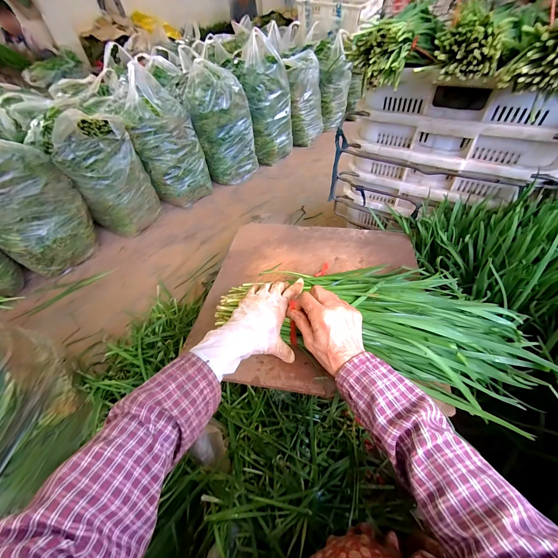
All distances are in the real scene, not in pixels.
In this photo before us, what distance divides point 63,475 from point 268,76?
1716 mm

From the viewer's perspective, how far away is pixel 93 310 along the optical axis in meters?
0.949

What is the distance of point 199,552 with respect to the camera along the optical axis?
47.1 cm

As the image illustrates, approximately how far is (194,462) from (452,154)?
0.894 m

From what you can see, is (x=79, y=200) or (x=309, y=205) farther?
(x=309, y=205)

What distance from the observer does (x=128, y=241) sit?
49.49 inches

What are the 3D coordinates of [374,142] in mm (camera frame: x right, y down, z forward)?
(249, -355, 667)

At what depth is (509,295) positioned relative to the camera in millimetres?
495

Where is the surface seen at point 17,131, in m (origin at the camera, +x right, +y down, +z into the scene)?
(-1.180, -0.667, 1.161)

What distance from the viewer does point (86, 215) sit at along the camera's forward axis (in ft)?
3.626

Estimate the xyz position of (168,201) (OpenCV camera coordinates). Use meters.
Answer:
(-0.588, -0.412, 1.371)

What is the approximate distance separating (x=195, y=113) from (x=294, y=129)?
0.744 m

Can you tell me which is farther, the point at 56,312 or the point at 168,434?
the point at 56,312

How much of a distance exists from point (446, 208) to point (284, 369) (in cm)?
54.5

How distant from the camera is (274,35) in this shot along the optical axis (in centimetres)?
187.0

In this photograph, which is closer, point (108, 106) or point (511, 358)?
point (511, 358)

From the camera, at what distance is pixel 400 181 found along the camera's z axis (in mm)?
683

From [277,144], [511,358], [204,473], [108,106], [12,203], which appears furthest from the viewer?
[277,144]

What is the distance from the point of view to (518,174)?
1.754 feet

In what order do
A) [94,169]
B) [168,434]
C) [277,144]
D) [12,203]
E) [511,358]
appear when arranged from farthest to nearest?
[277,144]
[94,169]
[12,203]
[511,358]
[168,434]

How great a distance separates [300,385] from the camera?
40.0cm

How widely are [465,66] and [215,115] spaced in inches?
46.40

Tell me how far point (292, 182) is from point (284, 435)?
1.322 metres
